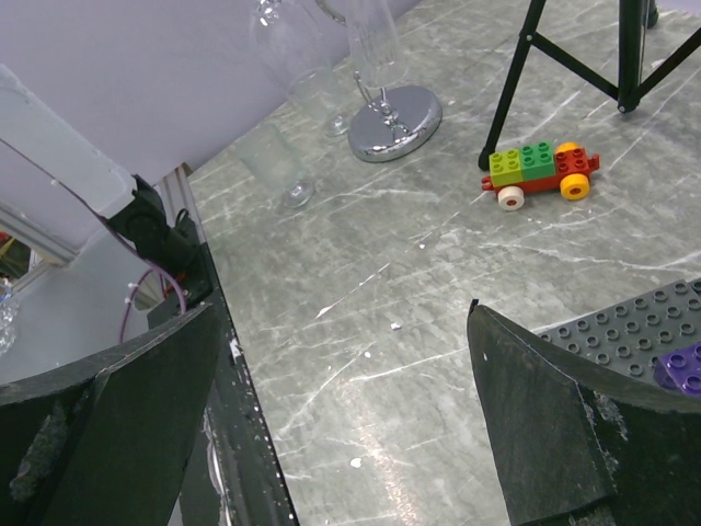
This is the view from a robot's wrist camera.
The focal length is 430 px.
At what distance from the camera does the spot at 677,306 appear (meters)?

0.341

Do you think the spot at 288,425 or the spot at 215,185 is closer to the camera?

spot at 288,425

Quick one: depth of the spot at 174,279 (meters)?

0.656

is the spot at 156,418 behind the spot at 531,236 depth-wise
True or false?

False.

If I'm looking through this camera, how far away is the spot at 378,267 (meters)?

0.518

